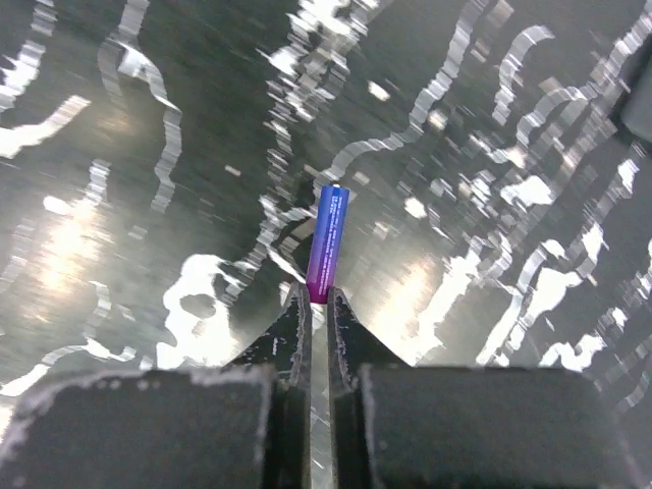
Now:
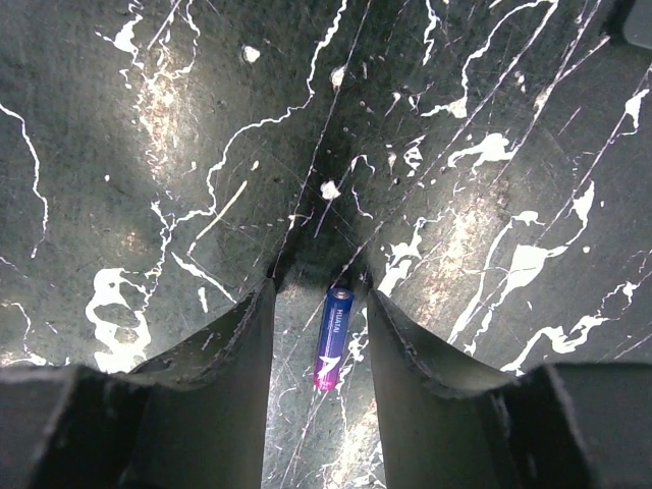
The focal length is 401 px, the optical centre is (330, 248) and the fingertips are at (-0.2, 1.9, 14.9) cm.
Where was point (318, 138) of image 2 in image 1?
[411, 160]
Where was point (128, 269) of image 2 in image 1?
[226, 259]
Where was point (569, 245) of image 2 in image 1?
[584, 278]
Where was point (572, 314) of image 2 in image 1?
[578, 333]
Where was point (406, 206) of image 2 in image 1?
[467, 225]
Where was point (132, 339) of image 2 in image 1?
[207, 333]
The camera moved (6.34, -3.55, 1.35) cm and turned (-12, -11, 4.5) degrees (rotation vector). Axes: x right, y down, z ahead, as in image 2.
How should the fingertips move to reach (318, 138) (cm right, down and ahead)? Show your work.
Match in image 1: (411, 160)
Lens distortion: small
With the camera's turn undone = (411, 160) rotated by (12, 11, -4.5) degrees = (494, 47)
Parallax in x = 494 - 318 = 176 px
Pixels from centre = 494 - 330 = 164 px
Depth = (focal length * move right - pixels from centre * move ahead) / parallax = (401 * 6.34 - 164 * 1.35) / 176 = (2542.34 - 221.4) / 176 = 2320.94 / 176 = 13.2 cm
Right of the camera = (x - centre x) * depth / focal length = (318 - 330) * 13.2 / 401 = -0.4 cm
Down from the camera = (y - centre y) * depth / focal length = (138 - 248) * 13.2 / 401 = -3.6 cm
From the fingertips = (right, down, depth) - fingertips = (-0.4, -3.6, 13.2) - (-0.2, 1.9, 14.9) = (-0.2, -5.5, -1.7) cm
Between the fingers? no
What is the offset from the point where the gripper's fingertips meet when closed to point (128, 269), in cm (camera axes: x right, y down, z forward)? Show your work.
Match in image 1: (226, 259)
Lens distortion: small
With the camera's turn undone = (226, 259) rotated by (12, 11, -4.5) degrees = (302, 180)
Parallax in x = 302 - 128 = 174 px
Pixels from centre = 302 - 330 = -28 px
Depth = (focal length * move right - pixels from centre * move ahead) / parallax = (401 * 6.34 - (-28) * 1.35) / 174 = (2542.34 - (-37.8)) / 174 = 2580.14 / 174 = 14.8 cm
Right of the camera = (x - centre x) * depth / focal length = (128 - 330) * 14.8 / 401 = -7.5 cm
Down from the camera = (y - centre y) * depth / focal length = (269 - 248) * 14.8 / 401 = 0.8 cm
From the fingertips = (right, down, depth) - fingertips = (-7.5, 0.8, 14.8) - (-0.2, 1.9, 14.9) = (-7.3, -1.1, -0.1) cm
Between the fingers? no
